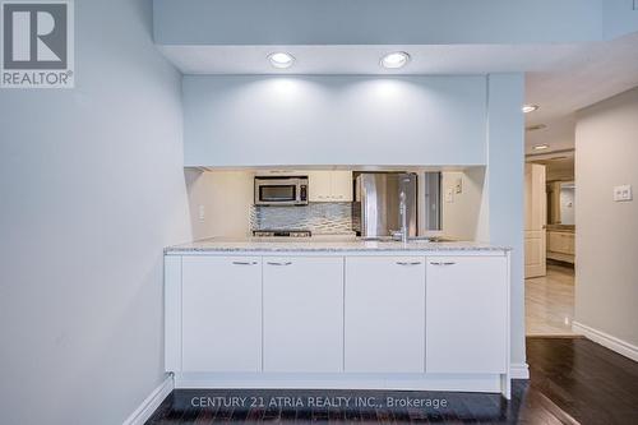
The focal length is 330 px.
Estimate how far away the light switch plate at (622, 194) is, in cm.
265.2
